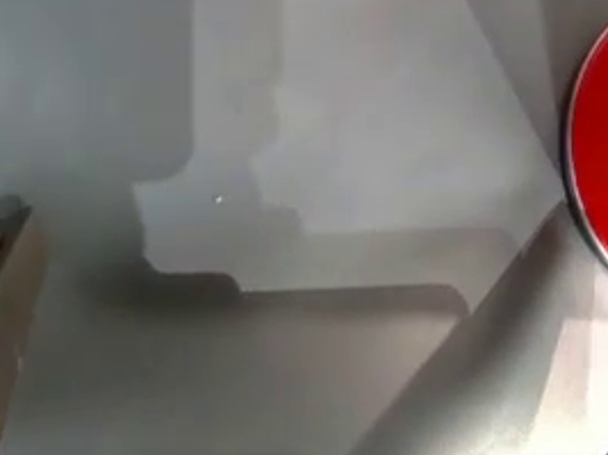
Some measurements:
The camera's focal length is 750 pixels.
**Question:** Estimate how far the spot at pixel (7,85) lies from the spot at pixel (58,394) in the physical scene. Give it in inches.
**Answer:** 1.9 in

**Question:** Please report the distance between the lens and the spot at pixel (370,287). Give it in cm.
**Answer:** 13.3 cm

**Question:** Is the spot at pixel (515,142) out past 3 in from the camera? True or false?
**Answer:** true

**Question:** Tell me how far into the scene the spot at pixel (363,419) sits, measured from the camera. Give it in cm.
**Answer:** 13.3 cm

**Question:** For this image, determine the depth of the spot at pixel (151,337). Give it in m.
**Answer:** 0.121 m

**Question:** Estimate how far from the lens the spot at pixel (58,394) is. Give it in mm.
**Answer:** 116 mm

